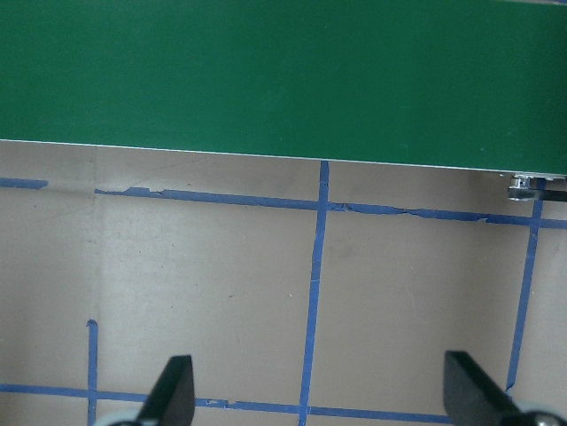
- Tell me how far into the scene the point at x=143, y=123 sits, measured from the camera.
- The camera is separated from the point at x=143, y=123 by 371 mm.
- Need to know if the point at x=272, y=79 is further from the camera than the point at x=109, y=236.
- no
- Judging by depth only, is the point at x=219, y=181 nearer to the viewer than the point at x=545, y=170?
- no
- Can you see whether the point at x=167, y=323 or the point at x=351, y=90 is farther from the camera?
- From the camera's viewpoint, the farther of the point at x=167, y=323 and the point at x=351, y=90 is the point at x=167, y=323.
- I'd like to know the distance between the point at x=109, y=236 and the point at x=219, y=181.
- The point at x=109, y=236 and the point at x=219, y=181 are 137 mm apart.
- how far is the point at x=143, y=123 from the point at x=351, y=90 in real life
- The real-world distance between the point at x=351, y=90 and the point at x=143, y=123 is approximately 189 mm.
